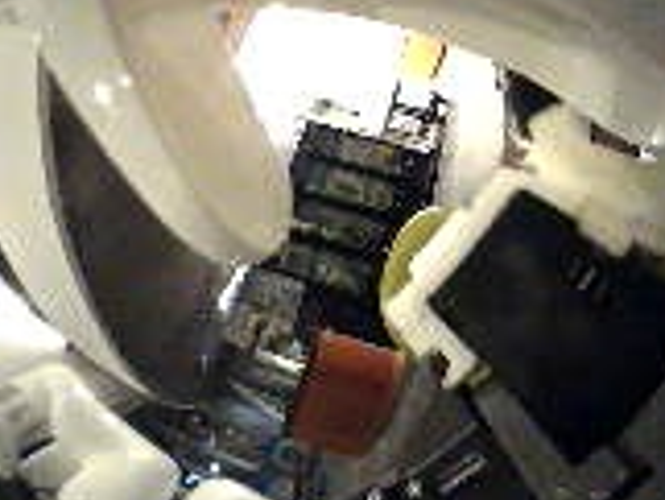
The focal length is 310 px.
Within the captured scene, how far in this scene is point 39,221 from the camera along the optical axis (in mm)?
1427

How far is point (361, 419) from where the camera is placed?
2.75 metres

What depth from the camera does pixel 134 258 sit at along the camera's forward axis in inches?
86.93

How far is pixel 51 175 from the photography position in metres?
1.24

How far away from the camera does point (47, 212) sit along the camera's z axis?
1347 mm

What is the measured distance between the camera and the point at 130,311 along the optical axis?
237.7cm

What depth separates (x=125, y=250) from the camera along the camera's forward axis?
208.8cm

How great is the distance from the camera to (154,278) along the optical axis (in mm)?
2548

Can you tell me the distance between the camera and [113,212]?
1.84m
